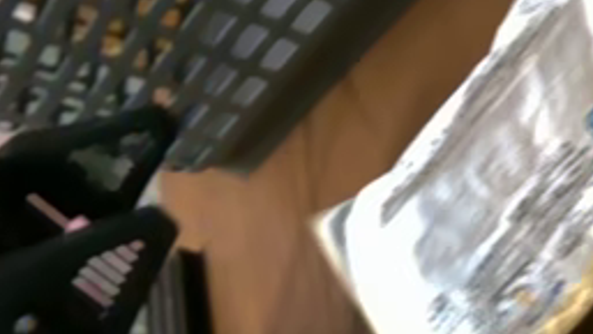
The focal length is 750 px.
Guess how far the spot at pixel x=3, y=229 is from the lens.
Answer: 34.0 centimetres
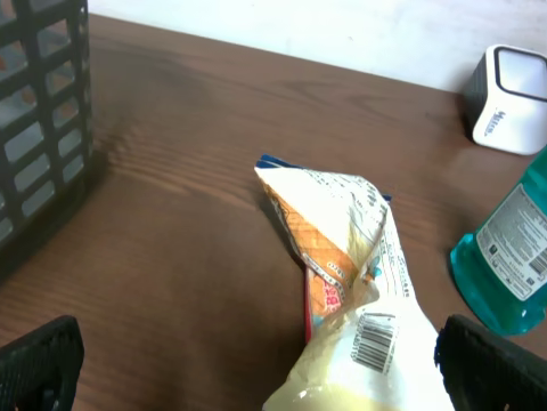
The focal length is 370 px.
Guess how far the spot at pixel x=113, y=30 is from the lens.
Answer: 54.0 centimetres
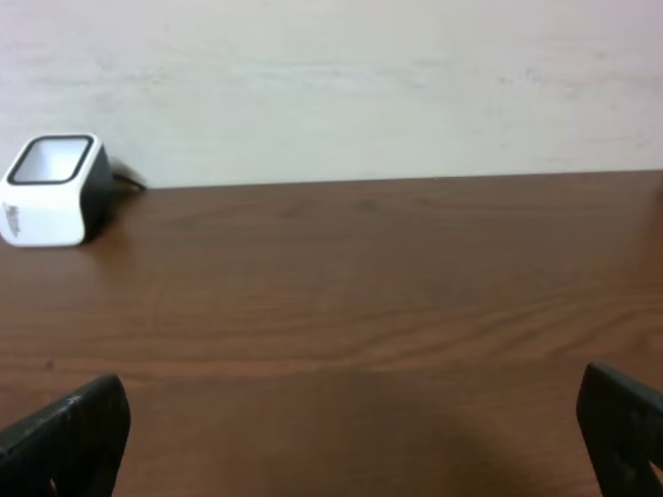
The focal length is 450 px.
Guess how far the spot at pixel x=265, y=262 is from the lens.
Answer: 44.0 centimetres
